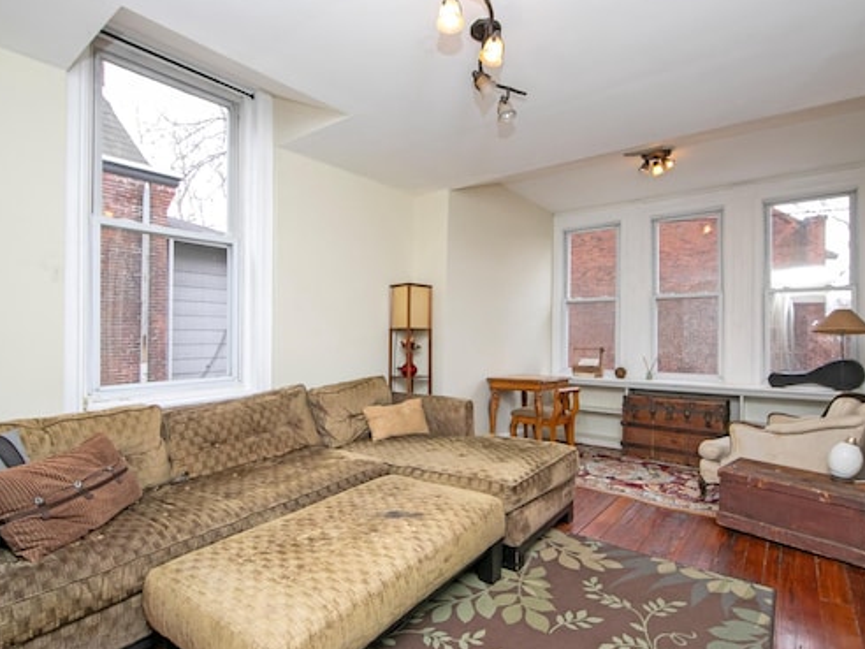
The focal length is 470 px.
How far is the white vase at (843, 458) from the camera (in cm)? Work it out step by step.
Opposite edges: (849, 436), (849, 479)
Actual span ≈ 23.0 cm
Apparent span = 479 - 436 = 43 px
Depth = focal length × actual span / apparent span = 470 × 23.0 / 43 = 251.4 cm
